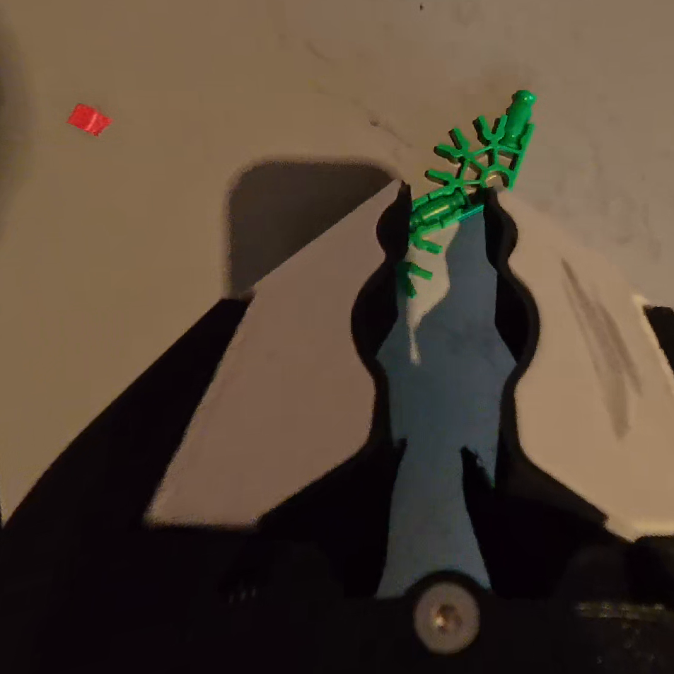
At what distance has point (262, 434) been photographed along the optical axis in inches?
3.11

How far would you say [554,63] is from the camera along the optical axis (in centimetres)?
14.7

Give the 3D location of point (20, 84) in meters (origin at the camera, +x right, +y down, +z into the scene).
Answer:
(-0.084, -0.073, 0.171)

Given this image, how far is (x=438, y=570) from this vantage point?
0.516ft

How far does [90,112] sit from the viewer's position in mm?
165

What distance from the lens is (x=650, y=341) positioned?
0.264 ft

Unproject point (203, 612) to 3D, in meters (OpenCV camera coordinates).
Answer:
(-0.011, 0.025, 0.063)

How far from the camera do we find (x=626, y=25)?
0.143 meters

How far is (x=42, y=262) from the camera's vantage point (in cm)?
17.2

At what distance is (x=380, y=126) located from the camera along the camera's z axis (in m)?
0.156

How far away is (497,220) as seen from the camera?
0.120 metres
